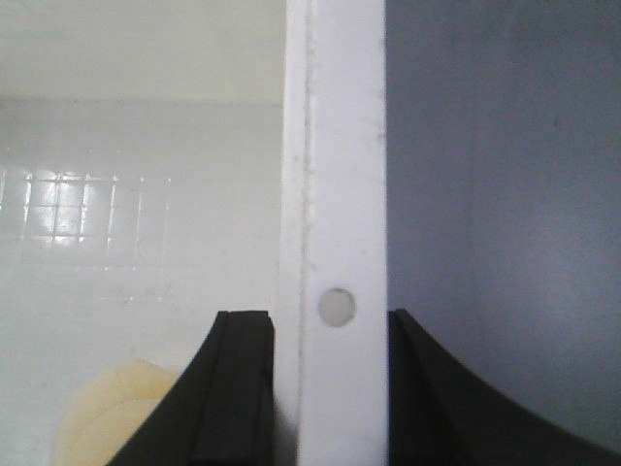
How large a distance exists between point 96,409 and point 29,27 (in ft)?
0.703

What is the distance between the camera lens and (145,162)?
409 millimetres

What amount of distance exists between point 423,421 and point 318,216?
0.038 m

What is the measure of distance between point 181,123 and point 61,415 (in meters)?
0.238

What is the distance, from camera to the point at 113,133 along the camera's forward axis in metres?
0.425

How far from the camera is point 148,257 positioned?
375 mm

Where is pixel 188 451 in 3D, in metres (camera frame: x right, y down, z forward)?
(-0.017, 0.033, 0.068)

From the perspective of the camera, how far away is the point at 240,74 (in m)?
0.307

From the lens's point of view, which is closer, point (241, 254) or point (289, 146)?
point (289, 146)

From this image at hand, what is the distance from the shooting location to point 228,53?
266mm

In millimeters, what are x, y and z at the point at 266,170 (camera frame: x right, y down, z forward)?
(-36, -38, 394)

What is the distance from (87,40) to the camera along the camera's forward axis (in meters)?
0.263

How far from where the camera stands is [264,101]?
394mm

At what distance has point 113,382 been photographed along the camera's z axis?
30.1 centimetres

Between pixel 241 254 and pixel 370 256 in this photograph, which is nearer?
pixel 370 256

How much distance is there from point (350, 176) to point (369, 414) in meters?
0.039

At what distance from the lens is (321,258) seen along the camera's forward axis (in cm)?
8.0

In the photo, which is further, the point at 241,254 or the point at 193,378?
the point at 241,254

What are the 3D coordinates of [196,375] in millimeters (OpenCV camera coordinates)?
(-21, 29, 89)

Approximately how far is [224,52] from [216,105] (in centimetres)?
15.2
